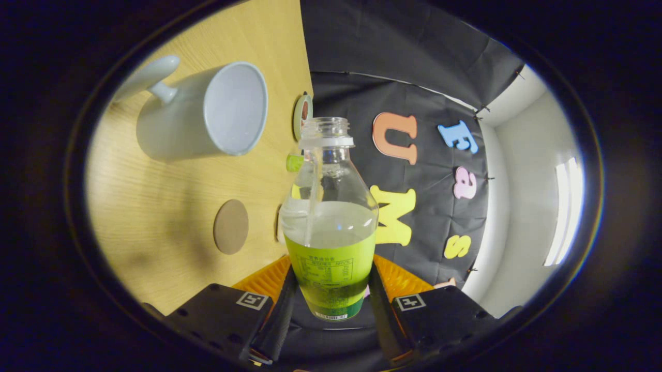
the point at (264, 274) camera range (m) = 0.097
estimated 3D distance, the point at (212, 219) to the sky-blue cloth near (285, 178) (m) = no sky-blue cloth in view
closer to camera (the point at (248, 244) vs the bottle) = bottle
